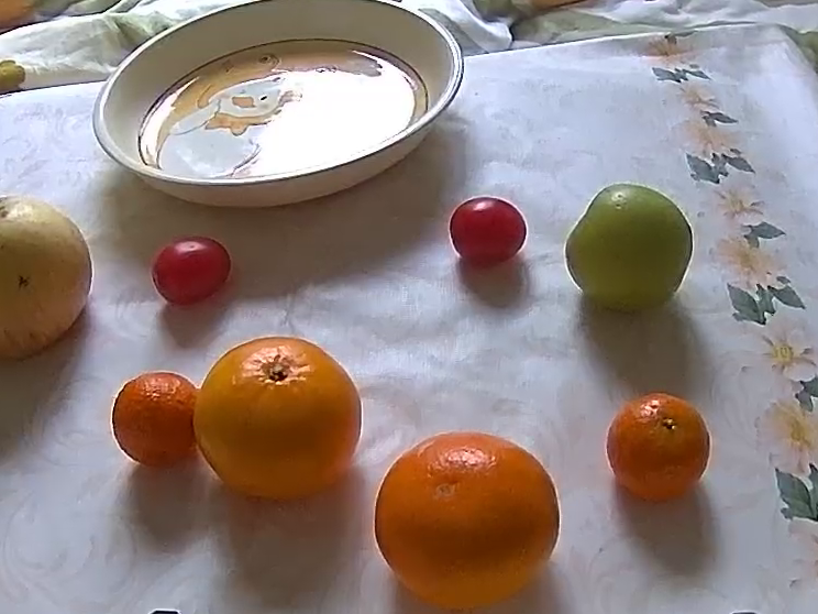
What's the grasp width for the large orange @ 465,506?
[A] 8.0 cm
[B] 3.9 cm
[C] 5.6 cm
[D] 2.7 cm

[C] 5.6 cm

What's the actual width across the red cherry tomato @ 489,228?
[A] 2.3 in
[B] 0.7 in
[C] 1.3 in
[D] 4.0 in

[C] 1.3 in

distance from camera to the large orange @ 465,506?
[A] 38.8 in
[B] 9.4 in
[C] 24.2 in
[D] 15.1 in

[B] 9.4 in

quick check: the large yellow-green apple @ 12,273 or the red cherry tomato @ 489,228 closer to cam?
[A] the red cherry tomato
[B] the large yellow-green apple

[B] the large yellow-green apple

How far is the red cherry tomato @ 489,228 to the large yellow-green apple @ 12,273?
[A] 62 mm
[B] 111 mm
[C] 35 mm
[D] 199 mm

[D] 199 mm

